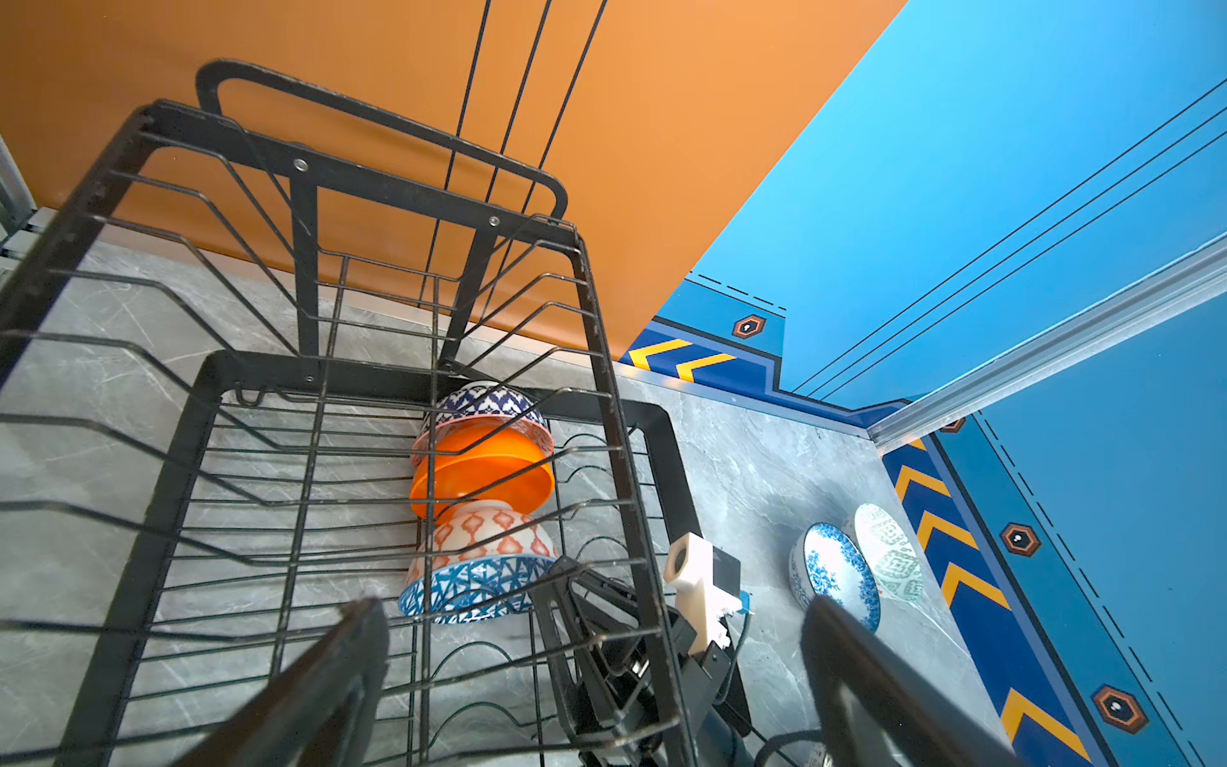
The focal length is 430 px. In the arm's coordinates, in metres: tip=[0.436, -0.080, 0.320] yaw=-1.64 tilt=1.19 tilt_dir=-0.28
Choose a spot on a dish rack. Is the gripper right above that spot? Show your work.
Dish rack: pixel (215, 403)
Where the gripper would land: (395, 709)
Gap right in the image ≈ -0.178 m
Gap up in the image ≈ 0.169 m
Image right, in the arm's axes = (cos(yaw), sin(yaw)) = (cos(-1.64), sin(-1.64)) = (-0.069, -0.998)
Image up, in the arm's axes = (-sin(yaw), cos(yaw)) = (0.998, -0.069)
Move = gap right × image right + gap up × image up = -0.178 × (-0.069, -0.998) + 0.169 × (0.998, -0.069) = (0.181, 0.166) m
Target = tip + move = (0.436, -0.080) + (0.181, 0.166) = (0.617, 0.086) m
Distance to move = √(0.181² + 0.166²) = 0.246 m
Lined up (within 0.02 m)? 0.246 ≥ 0.02, so no
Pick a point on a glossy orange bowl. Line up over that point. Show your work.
Glossy orange bowl: pixel (466, 472)
Where the gripper would land: (395, 709)
Gap right in the image ≈ 0.003 m
Gap up in the image ≈ 0.132 m
Image right, in the arm's axes = (cos(yaw), sin(yaw)) = (cos(-1.64), sin(-1.64)) = (-0.069, -0.998)
Image up, in the arm's axes = (-sin(yaw), cos(yaw)) = (0.998, -0.069)
Move = gap right × image right + gap up × image up = 0.003 × (-0.069, -0.998) + 0.132 × (0.998, -0.069) = (0.132, -0.012) m
Target = tip + move = (0.436, -0.080) + (0.132, -0.012) = (0.568, -0.092) m
Distance to move = √(0.132² + (-0.012)²) = 0.133 m
Lined up to begin with (within 0.02 m)? 0.133 ≥ 0.02, so no
